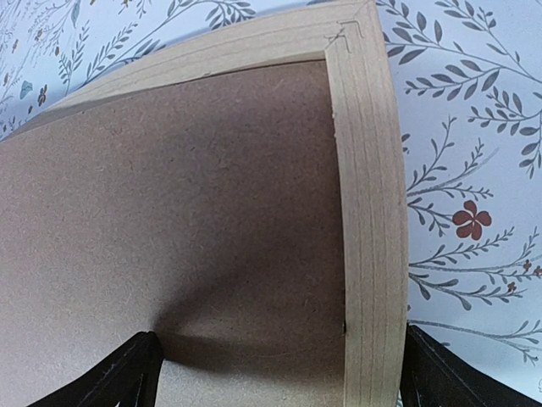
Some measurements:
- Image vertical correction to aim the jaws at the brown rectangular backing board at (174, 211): up
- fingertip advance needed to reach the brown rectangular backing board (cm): 3.2
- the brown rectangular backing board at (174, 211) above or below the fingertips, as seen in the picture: above
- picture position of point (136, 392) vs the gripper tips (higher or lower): lower
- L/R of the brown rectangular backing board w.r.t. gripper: left
